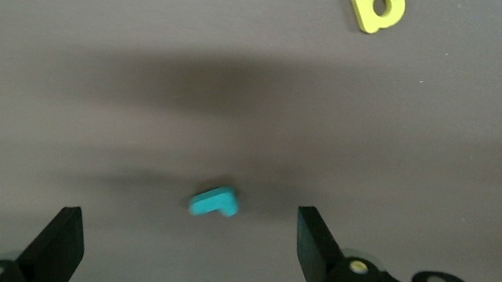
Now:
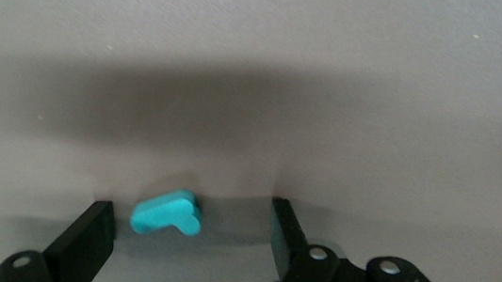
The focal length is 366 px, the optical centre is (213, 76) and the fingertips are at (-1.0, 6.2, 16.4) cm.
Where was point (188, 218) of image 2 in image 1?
[229, 205]
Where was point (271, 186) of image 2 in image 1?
[292, 177]
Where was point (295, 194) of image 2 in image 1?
[312, 185]
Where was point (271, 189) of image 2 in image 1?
[292, 179]
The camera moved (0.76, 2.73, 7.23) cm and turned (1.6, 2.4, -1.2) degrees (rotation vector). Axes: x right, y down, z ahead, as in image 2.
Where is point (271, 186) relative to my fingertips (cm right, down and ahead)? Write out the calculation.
In image 1: (292, 177)
Lens distortion: small
Corrected for the turn = (292, 177) rotated by (-1.6, -2.4, 1.2) degrees = (274, 189)
Shift in x = 274 - 271 = 3 px, too small to triangulate
Depth ≈ 14.6 cm
Right of the camera = (x - centre x) · depth / focal length = (271 - 213) · 14.6 / 366 = 2.3 cm
Down from the camera = (y - centre y) · depth / focal length = (186 - 76) · 14.6 / 366 = 4.4 cm
From the fingertips = (right, down, depth) - fingertips = (2.3, 4.4, 14.6) - (-1.0, 6.2, 16.4) = (3.3, -1.8, -1.8) cm
Would the fingertips close on that exact spot? no
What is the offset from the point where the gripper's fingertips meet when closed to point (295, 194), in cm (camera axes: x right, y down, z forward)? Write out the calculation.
In image 1: (312, 185)
Lens distortion: small
Corrected for the turn = (312, 185) rotated by (-1.6, -2.4, 1.2) degrees = (294, 197)
Shift in y = 197 - 194 = 3 px, too small to triangulate
Depth ≈ 14.8 cm
Right of the camera = (x - centre x) · depth / focal length = (295 - 213) · 14.8 / 366 = 3.3 cm
Down from the camera = (y - centre y) · depth / focal length = (194 - 76) · 14.8 / 366 = 4.8 cm
From the fingertips = (right, down, depth) - fingertips = (3.3, 4.8, 14.8) - (-1.0, 6.2, 16.4) = (4.3, -1.4, -1.6) cm
Would the fingertips close on that exact spot? maybe
